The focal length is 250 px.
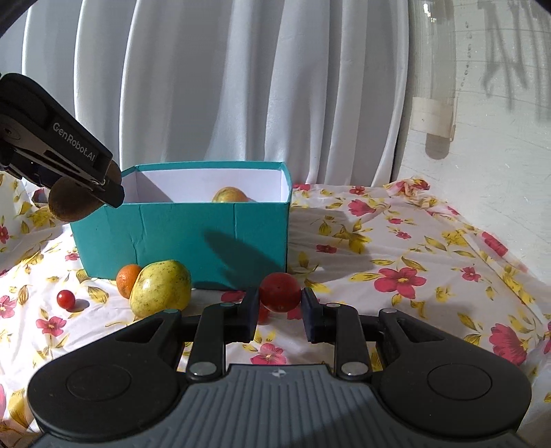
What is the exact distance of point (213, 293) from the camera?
289 mm

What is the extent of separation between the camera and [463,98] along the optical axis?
1.331 feet

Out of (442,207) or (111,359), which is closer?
(111,359)

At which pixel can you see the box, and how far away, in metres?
(179, 238), 0.259 metres

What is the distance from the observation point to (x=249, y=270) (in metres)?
0.28

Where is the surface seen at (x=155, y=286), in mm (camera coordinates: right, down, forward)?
(-115, 51, 218)

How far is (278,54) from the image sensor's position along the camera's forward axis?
47.8 cm

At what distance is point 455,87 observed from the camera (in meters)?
0.42

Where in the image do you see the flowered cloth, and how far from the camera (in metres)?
(396, 241), 0.417 metres

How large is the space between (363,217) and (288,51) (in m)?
0.40

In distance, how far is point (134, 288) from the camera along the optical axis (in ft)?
0.73

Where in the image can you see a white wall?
[499,155]

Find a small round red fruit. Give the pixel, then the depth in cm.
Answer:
(280, 292), 13.1 cm

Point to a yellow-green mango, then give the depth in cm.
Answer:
[162,293], 21.8 cm

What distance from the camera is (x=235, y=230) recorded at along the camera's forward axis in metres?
0.26

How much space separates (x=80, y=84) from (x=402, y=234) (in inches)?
29.23

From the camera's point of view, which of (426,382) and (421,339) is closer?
(426,382)

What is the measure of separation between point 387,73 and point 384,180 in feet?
1.02

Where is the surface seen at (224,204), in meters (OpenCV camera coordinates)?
(-0.052, -0.027, 0.245)

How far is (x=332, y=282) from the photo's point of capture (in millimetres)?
316

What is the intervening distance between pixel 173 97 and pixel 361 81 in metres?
0.45

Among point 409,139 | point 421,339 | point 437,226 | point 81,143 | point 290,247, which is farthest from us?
point 409,139

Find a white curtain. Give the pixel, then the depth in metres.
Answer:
(241, 86), 0.500 metres
